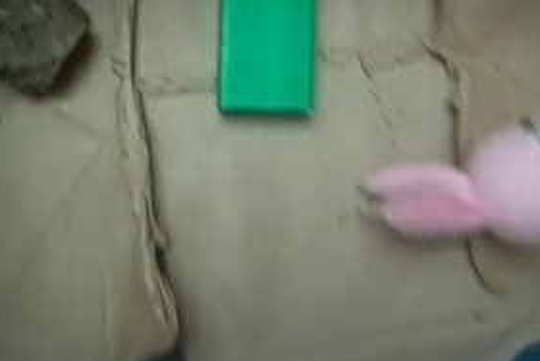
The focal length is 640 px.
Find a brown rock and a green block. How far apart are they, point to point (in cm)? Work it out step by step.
Brown rock: at (22, 31), depth ≈ 19.5 cm
Green block: at (265, 14), depth ≈ 19.9 cm
Difference across the image ≈ 7.5 cm
Depth difference = 19.9 - 19.5 = 0.4 cm
Distance = sqrt(difference across the image^2 + depth difference^2) = sqrt(7.5^2 + 0.4^2) = 7.5 cm
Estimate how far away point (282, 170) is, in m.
0.207
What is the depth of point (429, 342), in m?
0.204
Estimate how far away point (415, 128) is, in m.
0.206
